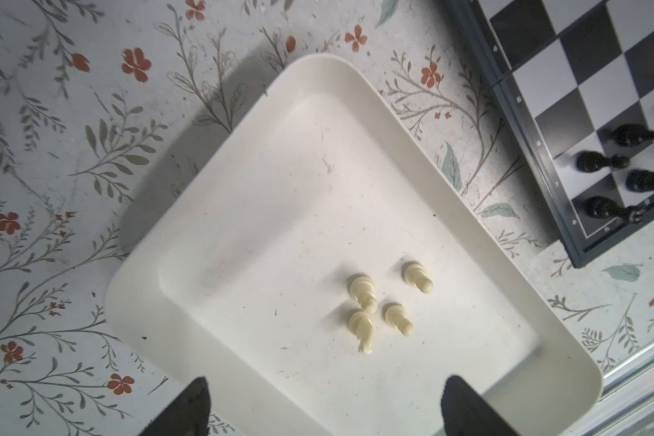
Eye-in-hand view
Quick one: the cream-white pawn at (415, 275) relative to the gripper fingertips, in inches, axes x right, y up, z backward? -> [2.4, 0.9, -3.8]
Write the position of the black chessman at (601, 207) relative to the camera as x, y, z, in inches, using the axes x right, y up, z backward. -> [6.5, 0.5, -6.8]
